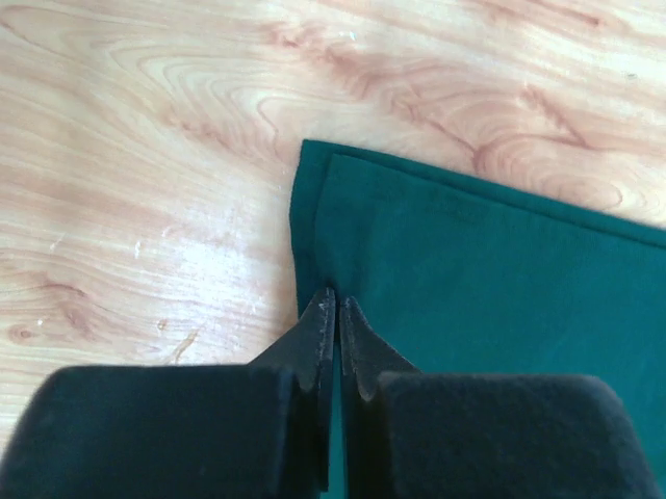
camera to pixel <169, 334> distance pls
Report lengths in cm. About 14.8 cm
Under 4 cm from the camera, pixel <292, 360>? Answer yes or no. No
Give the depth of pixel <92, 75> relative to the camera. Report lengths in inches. About 5.3 in
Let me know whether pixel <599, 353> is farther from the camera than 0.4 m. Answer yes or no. No
